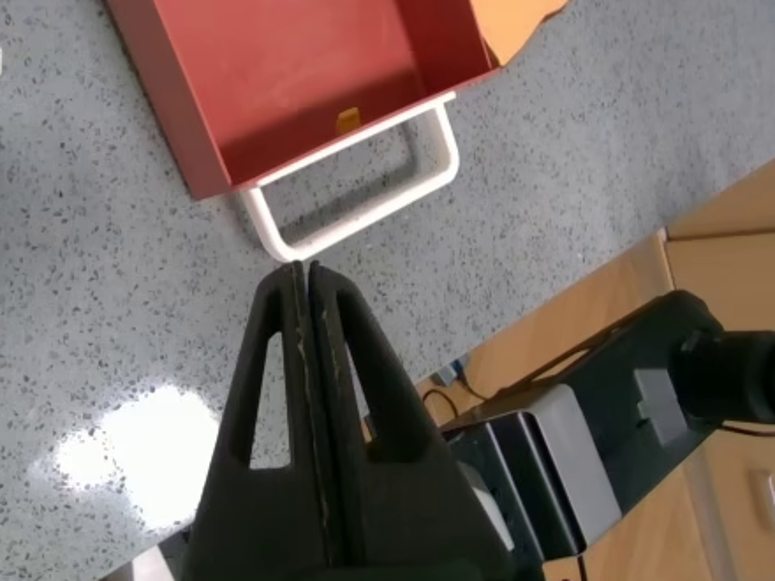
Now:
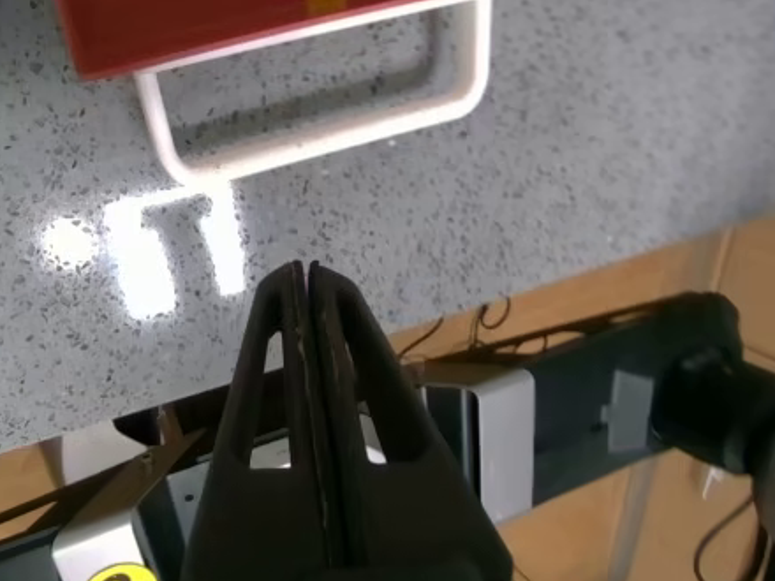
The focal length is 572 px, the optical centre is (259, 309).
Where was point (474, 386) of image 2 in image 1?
[528, 407]
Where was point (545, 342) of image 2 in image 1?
[567, 362]
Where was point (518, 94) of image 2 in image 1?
[476, 167]
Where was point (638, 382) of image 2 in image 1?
[655, 374]
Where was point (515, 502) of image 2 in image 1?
[605, 513]
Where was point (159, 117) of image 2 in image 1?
[265, 215]
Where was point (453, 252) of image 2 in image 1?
[473, 287]
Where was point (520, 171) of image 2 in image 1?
[497, 219]
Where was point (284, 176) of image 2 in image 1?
[343, 254]
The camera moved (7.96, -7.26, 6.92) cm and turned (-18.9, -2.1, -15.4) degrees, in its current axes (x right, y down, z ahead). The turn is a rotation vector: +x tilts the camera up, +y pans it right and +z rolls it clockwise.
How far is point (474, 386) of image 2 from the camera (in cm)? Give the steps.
Match in image 1: (528, 407)
Lens distortion: small
Without the rotation = (528, 407) rotated by (18.9, 2.1, 15.4) degrees = (537, 290)
Disparity in y = 290 − 386 = -96 px
Pixels from centre = 290 − 309 = -19 px
Depth = (focal length × move down − pixels from centre × move ahead) ÷ disparity = (572 × (-7.26) − (-19) × 6.92) ÷ (-96) = (-4152.72 − (-131.48)) ÷ (-96) = -4021.24 ÷ (-96) = 41.9 cm
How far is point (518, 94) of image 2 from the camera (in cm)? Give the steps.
Match in image 1: (476, 167)
Lens distortion: small
Without the rotation = (476, 167) rotated by (18.9, 2.1, 15.4) degrees = (594, 19)
Disparity in x = 594 − 518 = 76 px
Pixels from centre = 594 − 259 = 335 px
Depth = (focal length × move right − pixels from centre × move ahead) ÷ disparity = (572 × 7.96 − 335 × 6.92) ÷ 76 = (4553.12 − 2318.2) ÷ 76 = 2234.92 ÷ 76 = 29.4 cm
